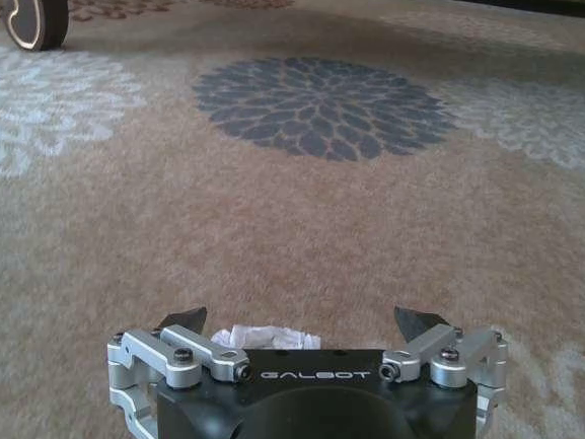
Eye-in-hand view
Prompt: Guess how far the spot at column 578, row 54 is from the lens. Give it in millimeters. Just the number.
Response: 921

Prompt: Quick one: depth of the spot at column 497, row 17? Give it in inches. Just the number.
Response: 48.2

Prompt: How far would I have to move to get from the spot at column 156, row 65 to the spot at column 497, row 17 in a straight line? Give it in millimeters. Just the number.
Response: 1096

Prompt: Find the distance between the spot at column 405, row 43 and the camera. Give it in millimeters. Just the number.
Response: 872

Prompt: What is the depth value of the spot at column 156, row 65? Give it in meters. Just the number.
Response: 0.632

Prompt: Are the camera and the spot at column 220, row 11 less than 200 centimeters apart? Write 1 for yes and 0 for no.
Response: 1

